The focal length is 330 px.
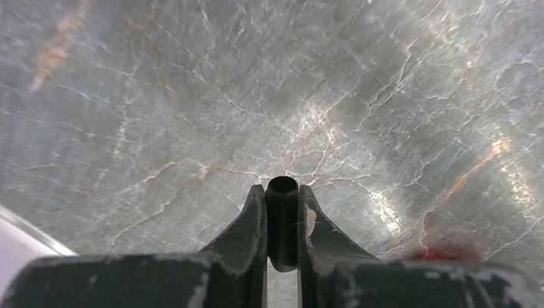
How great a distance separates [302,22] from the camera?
0.17 meters

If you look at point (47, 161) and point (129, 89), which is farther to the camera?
point (47, 161)

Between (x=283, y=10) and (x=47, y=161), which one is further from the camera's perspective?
(x=47, y=161)

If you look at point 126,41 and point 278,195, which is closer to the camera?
point 278,195

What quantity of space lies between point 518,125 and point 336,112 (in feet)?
0.39

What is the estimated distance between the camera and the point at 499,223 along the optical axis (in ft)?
0.78

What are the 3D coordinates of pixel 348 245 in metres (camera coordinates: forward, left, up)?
(0.083, -0.020, -0.023)

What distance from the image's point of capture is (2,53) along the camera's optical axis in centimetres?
17.4

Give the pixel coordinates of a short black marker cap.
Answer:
(283,218)

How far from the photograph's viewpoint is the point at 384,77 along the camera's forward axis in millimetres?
181

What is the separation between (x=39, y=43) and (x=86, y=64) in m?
0.02

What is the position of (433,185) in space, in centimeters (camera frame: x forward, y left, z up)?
(21.9, -11.2, -2.2)

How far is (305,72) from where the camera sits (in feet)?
0.59

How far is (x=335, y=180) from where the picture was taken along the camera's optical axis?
0.22 m

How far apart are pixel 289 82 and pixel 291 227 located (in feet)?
0.35

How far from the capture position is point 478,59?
0.18m

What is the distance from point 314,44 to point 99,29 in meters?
0.11

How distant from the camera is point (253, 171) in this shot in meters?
0.21
